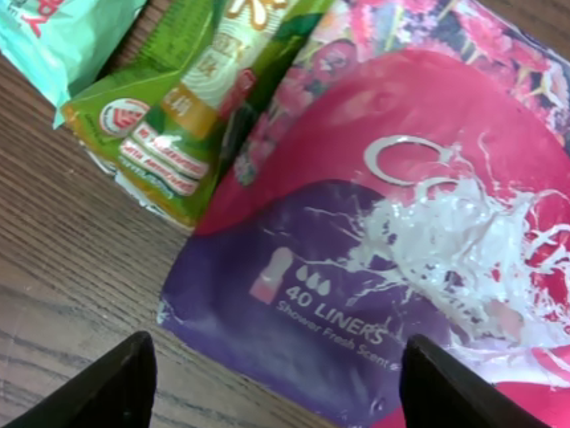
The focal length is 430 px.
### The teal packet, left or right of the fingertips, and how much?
Estimate: 0.069 metres to the left.

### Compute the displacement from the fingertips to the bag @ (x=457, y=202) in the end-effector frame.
Head 0.045 metres to the right, 0.026 metres up and 0.025 metres forward.

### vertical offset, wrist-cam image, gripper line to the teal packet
Go 0.070 metres up.

